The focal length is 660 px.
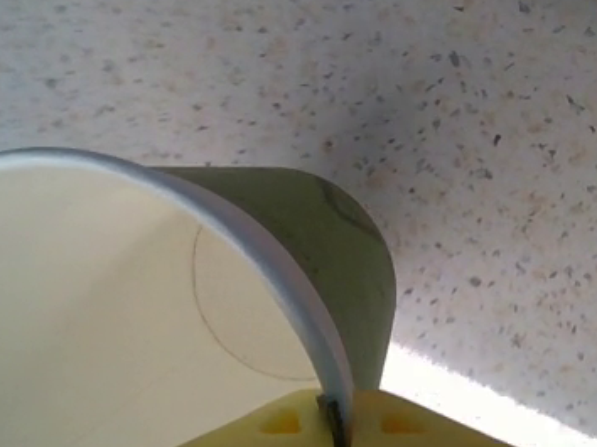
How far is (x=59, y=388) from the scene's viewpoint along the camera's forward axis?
146mm

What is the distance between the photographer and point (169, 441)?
0.160 m

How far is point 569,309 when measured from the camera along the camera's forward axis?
214 mm

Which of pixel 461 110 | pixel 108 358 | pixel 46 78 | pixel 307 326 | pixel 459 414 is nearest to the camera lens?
pixel 307 326

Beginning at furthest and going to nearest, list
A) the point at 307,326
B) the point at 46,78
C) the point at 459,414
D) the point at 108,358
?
1. the point at 46,78
2. the point at 459,414
3. the point at 108,358
4. the point at 307,326

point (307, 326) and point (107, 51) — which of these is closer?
point (307, 326)

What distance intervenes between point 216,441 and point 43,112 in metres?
0.219

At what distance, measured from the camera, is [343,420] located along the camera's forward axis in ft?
0.265

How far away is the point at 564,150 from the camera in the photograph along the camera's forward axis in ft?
0.670

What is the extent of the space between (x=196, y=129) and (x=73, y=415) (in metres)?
0.123

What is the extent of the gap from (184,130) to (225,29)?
0.040m

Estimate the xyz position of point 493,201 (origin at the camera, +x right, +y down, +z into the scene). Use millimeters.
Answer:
(64, -7, 215)

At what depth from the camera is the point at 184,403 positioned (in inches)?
6.68

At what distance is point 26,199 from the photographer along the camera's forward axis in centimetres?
11.2

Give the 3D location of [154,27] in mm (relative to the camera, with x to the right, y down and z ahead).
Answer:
(-53, -72, 241)

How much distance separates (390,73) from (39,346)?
0.446ft

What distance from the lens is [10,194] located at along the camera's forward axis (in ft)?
0.352

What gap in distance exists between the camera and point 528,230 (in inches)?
8.37

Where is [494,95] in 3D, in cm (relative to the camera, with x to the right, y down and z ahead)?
(6.3, -4.1, 20.8)

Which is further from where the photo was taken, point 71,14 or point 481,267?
point 71,14

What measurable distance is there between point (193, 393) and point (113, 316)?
0.030 metres

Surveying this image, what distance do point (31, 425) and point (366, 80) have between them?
14.3 centimetres

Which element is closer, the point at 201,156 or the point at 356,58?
the point at 356,58
